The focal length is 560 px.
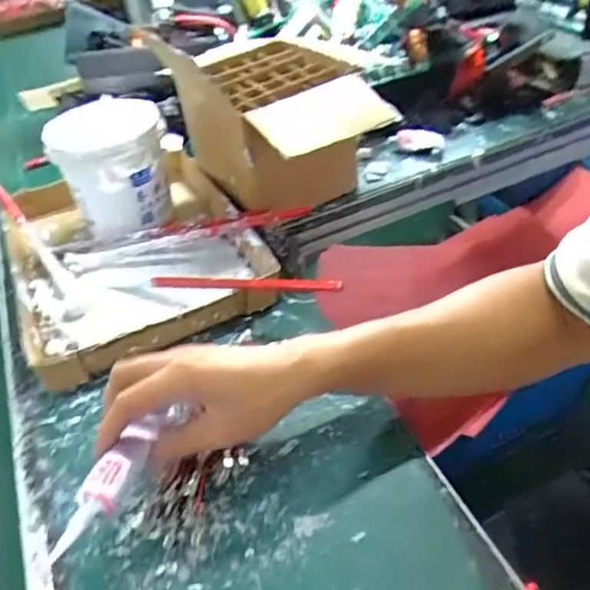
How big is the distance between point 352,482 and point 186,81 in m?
0.456

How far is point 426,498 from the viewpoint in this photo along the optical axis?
1.302ft

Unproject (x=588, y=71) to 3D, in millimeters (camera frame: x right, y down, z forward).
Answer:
(389, -295, 747)

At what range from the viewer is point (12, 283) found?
602 millimetres

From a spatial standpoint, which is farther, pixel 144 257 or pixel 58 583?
pixel 144 257

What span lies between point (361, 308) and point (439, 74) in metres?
0.455

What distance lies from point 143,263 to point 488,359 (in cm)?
37.9

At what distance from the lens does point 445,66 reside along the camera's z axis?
0.747 m

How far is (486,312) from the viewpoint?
419 millimetres

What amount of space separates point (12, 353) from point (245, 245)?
25.2 cm

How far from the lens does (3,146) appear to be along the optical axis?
1.140 metres

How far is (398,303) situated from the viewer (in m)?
1.090

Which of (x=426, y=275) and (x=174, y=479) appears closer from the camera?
(x=174, y=479)

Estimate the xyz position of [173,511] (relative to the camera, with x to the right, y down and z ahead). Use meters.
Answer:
(-0.086, 0.153, 0.398)

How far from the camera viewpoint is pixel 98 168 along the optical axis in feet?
1.925

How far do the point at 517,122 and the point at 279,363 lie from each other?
52.9cm

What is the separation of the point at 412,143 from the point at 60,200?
0.448 metres

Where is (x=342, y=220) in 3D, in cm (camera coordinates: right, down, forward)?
(5.7, -8.9, 67.7)

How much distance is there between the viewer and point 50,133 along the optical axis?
64.7cm

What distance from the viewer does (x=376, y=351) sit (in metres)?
0.394

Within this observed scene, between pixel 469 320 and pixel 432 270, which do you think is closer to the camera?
pixel 469 320

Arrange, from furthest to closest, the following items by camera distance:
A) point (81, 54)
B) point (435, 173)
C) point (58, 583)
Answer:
1. point (81, 54)
2. point (435, 173)
3. point (58, 583)

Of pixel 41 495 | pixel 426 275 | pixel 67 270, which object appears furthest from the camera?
pixel 426 275
